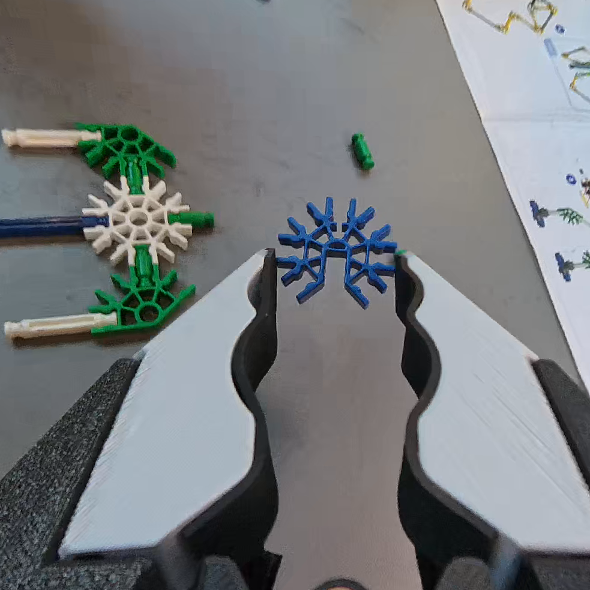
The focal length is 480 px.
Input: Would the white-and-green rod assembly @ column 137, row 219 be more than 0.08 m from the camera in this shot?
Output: Yes
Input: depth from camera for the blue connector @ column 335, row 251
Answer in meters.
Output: That's 0.149 m.
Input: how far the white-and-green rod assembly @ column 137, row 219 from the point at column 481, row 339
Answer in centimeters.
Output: Just about 14.3 cm.
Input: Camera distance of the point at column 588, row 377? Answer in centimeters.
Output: It's about 21.1 cm away.
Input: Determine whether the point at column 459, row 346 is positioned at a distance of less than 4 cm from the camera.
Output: No
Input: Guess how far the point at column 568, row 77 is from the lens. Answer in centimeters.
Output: 28.8 cm or so.
